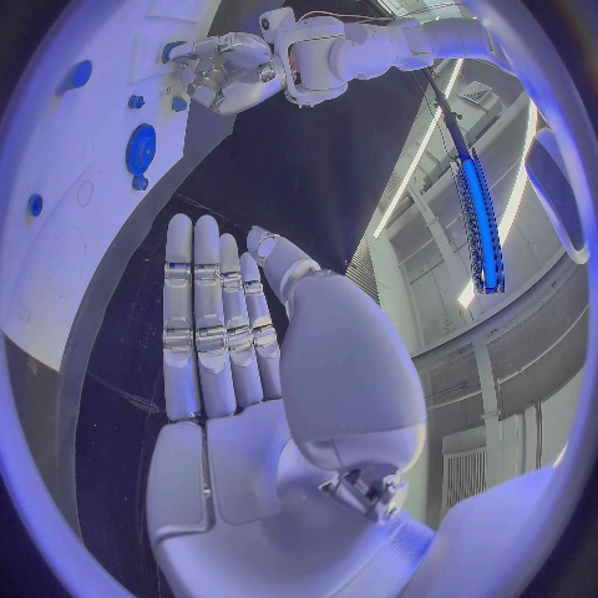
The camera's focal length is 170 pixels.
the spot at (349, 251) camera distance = 1.27m
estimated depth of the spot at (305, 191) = 0.95m
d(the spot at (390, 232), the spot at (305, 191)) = 2.26m
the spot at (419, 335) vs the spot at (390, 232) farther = the spot at (390, 232)
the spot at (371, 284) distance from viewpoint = 1.60m
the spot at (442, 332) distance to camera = 1.74m
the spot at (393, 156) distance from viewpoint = 0.92m
